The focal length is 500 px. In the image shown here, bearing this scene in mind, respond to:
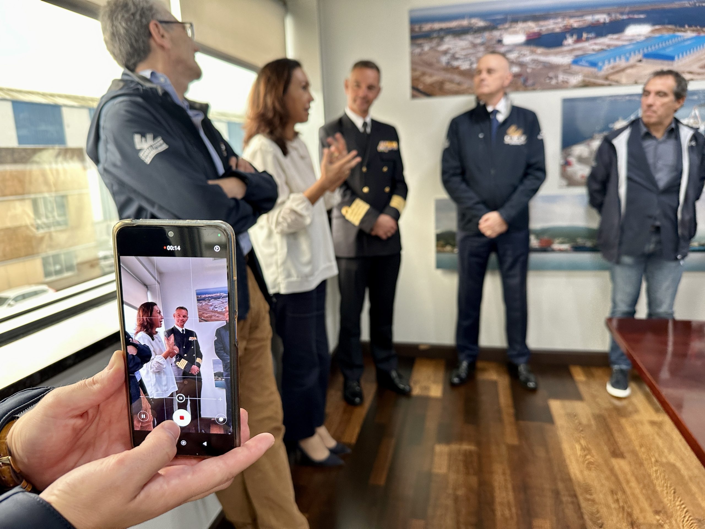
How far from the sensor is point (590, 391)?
9.50 feet

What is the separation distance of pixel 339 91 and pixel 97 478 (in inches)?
122

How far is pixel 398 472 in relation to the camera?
7.19 ft

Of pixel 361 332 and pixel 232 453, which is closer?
pixel 232 453

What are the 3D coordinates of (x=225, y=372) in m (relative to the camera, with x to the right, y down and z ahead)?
(-0.20, 0.17, 0.77)

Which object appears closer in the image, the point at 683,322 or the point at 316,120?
the point at 683,322

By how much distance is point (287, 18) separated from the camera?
3.20 m

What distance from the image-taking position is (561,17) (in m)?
2.95

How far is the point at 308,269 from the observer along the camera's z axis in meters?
2.03

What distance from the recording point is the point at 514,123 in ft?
9.41

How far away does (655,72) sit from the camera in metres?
2.73

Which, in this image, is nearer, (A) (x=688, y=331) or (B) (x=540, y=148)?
(A) (x=688, y=331)

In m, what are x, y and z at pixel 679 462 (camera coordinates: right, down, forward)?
(1.43, 0.86, 2.18)

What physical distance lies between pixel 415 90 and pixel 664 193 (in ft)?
5.13

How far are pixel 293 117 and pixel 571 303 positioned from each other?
222 cm

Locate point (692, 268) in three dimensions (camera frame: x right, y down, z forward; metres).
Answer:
(2.04, 0.02, 3.00)

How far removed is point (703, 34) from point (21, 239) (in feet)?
11.3

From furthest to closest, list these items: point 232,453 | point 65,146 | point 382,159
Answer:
point 382,159
point 65,146
point 232,453

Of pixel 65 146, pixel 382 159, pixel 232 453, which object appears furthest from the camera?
pixel 382 159

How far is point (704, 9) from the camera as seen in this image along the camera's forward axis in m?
2.78

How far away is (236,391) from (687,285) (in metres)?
3.15

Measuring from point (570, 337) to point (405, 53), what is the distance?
2.13 m

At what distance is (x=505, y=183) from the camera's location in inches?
113
